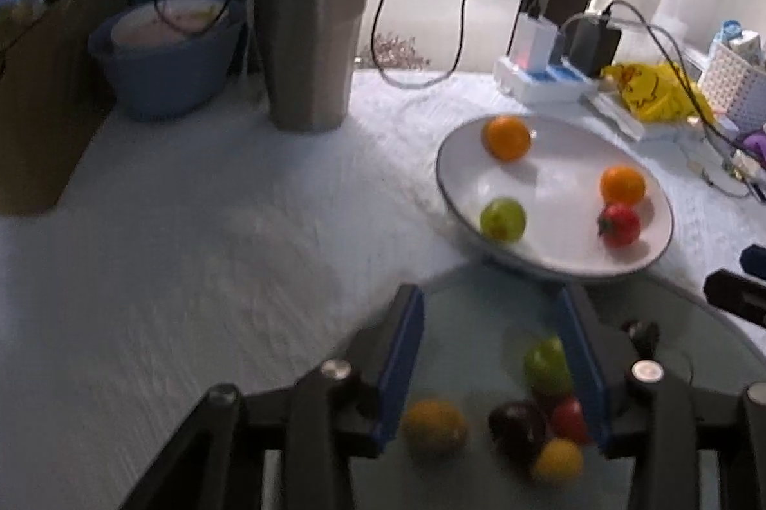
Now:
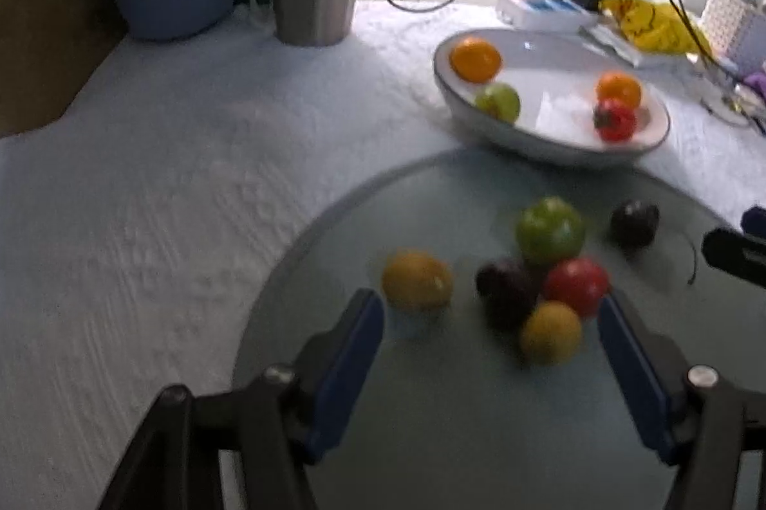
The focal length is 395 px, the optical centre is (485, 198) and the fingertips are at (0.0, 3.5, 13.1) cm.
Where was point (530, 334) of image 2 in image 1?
[538, 470]
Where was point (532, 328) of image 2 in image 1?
[541, 463]
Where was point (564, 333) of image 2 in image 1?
[568, 464]
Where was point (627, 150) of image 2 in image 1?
[631, 272]
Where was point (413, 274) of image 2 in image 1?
[431, 422]
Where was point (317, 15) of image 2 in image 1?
[313, 101]
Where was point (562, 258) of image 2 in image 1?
[567, 395]
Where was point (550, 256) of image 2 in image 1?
[555, 393]
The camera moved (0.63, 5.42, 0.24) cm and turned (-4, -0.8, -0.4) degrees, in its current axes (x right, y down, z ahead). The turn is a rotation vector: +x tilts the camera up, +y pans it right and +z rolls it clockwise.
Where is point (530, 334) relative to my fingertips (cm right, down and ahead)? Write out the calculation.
Same point in image 1: (538, 470)
Lens distortion: too large to triangulate
Depth by eye ≈ 14.1 cm
Right of the camera ≈ 1.7 cm
Down from the camera ≈ 5.1 cm
Offset = (right, down, depth) - fingertips = (1.7, 5.1, 14.1) - (0.0, 3.5, 13.1) = (1.7, 1.6, 1.0) cm
Between the fingers? no
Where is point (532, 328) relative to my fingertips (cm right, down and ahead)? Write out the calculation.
Same point in image 1: (541, 463)
Lens distortion: too large to triangulate
Depth by eye ≈ 14.2 cm
Right of the camera ≈ 1.8 cm
Down from the camera ≈ 4.9 cm
Offset = (right, down, depth) - fingertips = (1.8, 4.9, 14.2) - (0.0, 3.5, 13.1) = (1.8, 1.4, 1.1) cm
Between the fingers? maybe
